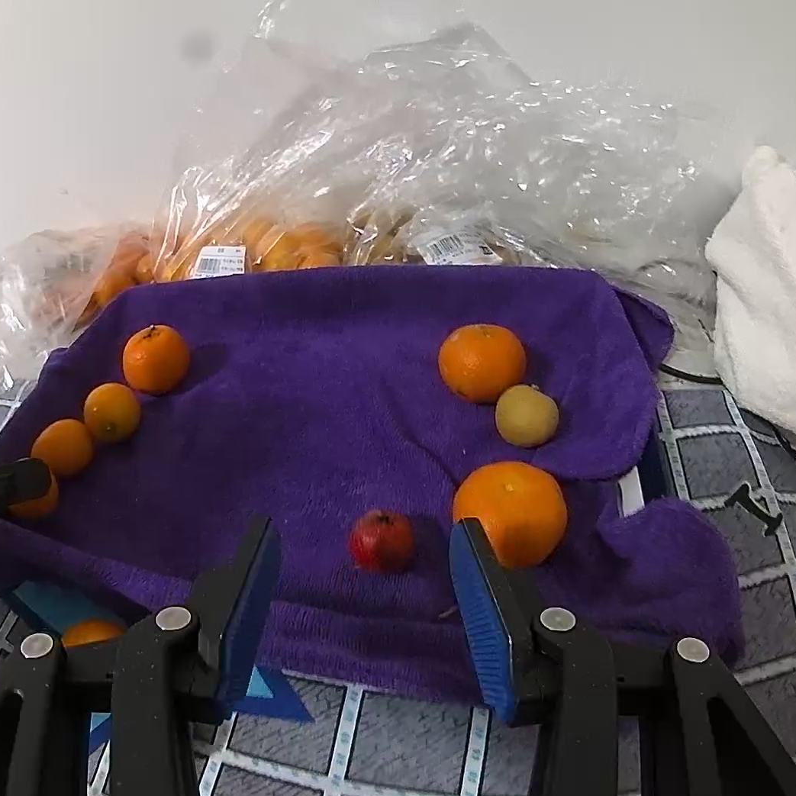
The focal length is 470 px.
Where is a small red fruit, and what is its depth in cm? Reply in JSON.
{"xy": [378, 543], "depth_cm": 15.8}
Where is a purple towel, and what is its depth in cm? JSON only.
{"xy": [315, 411], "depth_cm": 23.5}
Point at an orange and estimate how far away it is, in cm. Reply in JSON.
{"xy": [518, 504], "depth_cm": 14.7}
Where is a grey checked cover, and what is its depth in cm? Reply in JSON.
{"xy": [391, 787], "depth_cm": 11.2}
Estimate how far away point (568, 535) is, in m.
0.160
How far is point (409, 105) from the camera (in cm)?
29.6
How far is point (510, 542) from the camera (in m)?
0.145
